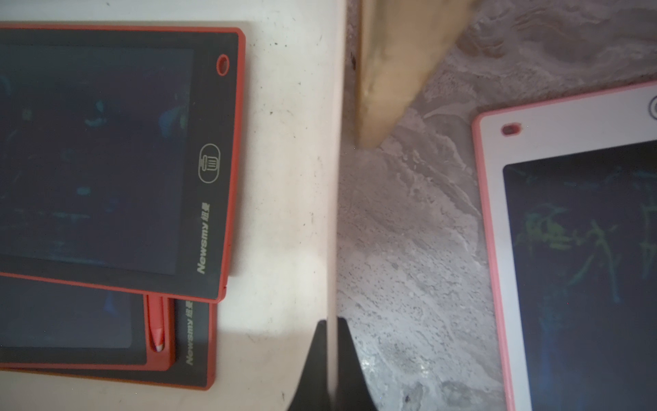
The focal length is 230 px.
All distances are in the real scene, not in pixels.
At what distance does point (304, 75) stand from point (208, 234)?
9.8cm

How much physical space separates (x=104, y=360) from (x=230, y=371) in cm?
7.5

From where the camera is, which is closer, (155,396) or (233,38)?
(233,38)

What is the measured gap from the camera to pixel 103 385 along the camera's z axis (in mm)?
153

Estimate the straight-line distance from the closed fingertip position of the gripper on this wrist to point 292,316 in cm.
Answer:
4.9

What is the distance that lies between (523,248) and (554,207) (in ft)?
0.090

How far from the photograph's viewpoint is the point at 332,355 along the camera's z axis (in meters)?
0.072

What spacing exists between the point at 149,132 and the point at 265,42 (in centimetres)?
8.0

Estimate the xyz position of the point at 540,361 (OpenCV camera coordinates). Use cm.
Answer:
(12.2, 8.6, 13.2)

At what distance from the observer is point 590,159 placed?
127 mm

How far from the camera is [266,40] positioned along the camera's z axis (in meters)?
0.132

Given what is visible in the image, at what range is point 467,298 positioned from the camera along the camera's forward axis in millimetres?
138

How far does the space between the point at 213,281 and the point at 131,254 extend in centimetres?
5.0

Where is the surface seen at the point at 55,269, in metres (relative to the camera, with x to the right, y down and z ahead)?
(-0.158, 0.036, 0.133)

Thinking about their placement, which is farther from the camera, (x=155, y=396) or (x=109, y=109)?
(x=155, y=396)

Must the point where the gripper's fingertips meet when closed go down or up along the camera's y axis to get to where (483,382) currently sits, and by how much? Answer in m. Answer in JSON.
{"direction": "down", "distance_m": 0.051}

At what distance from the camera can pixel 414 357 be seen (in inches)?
5.59

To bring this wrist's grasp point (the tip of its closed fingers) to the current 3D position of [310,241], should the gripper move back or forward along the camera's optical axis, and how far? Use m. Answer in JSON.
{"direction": "forward", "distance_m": 0.040}

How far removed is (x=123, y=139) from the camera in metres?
0.127

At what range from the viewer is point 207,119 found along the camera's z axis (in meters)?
0.123

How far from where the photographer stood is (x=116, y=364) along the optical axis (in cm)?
13.8

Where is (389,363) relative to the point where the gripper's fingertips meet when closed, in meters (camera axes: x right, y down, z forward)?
(0.038, 0.043, 0.048)

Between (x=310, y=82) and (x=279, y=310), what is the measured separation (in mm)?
125

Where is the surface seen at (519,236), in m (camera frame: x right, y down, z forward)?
(0.109, 0.018, 0.131)
